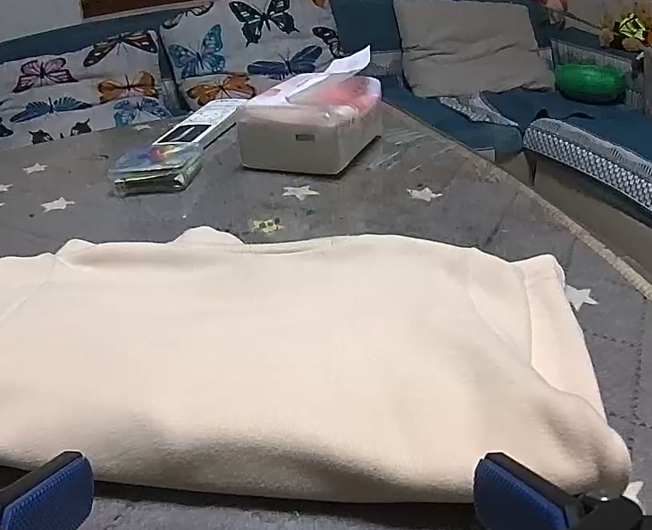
* **pixel (337, 160) z distance from camera (cm):** 44.6
* **lens-to-pixel (441, 383) distance (cm):** 20.6
* **real distance pixel (424, 497) to pixel (476, 11) (cm):** 234.5
* **camera-to-pixel (70, 151) distance (cm):** 57.2
* **measured distance pixel (78, 369) to pixel (446, 52) (cm):** 218.3
* **Distance (pixel (70, 151), pixel (337, 160)) (cm):** 30.6
* **camera range to pixel (446, 52) (cm):** 213.6
* **far object pixel (476, 11) vs pixel (78, 369):** pixel (476, 11)
